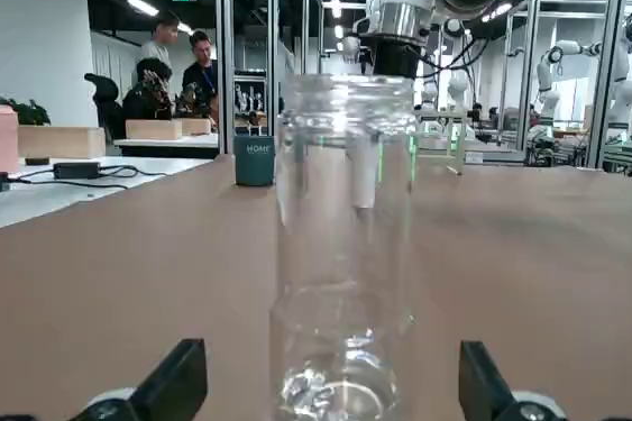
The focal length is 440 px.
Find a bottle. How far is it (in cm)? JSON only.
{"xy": [340, 319], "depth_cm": 16.6}
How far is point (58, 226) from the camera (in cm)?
54.0
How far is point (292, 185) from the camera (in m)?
0.16
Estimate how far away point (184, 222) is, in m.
0.58
